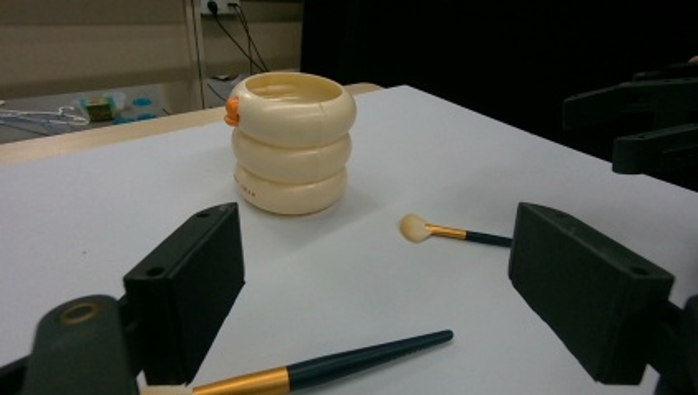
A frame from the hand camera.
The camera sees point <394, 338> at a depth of 22 centimetres.
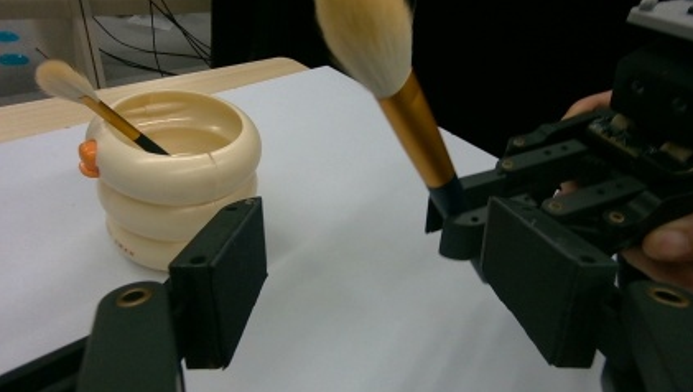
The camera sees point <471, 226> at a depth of 14 centimetres.
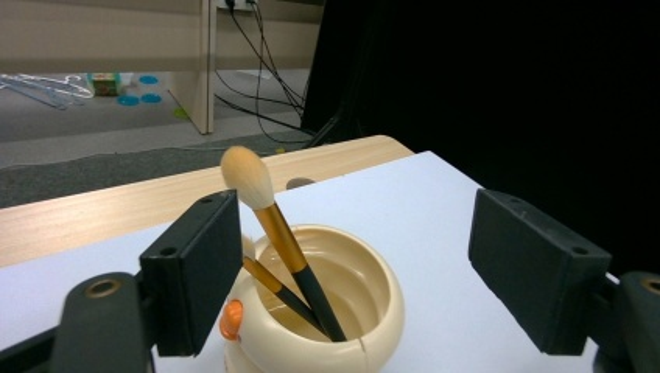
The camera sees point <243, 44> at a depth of 144 centimetres.
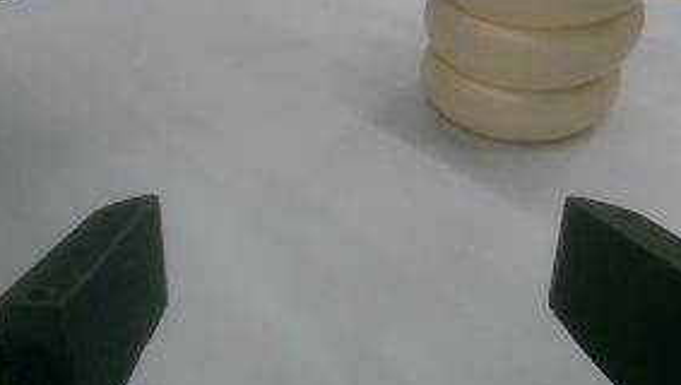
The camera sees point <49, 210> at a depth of 25 centimetres.
